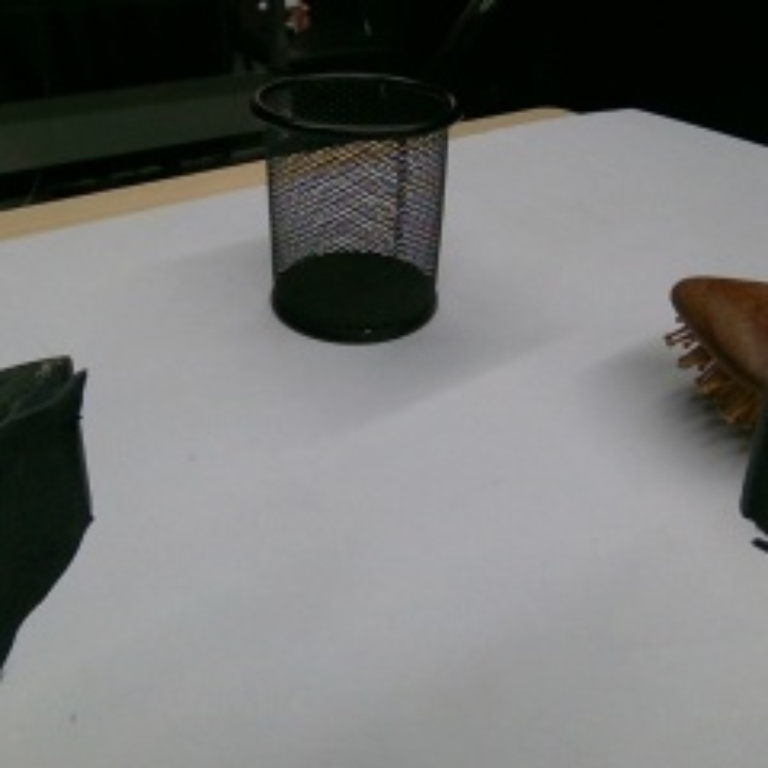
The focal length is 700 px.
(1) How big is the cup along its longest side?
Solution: 12.5 cm
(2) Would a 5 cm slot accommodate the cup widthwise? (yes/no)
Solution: no
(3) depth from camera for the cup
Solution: 30.2 cm
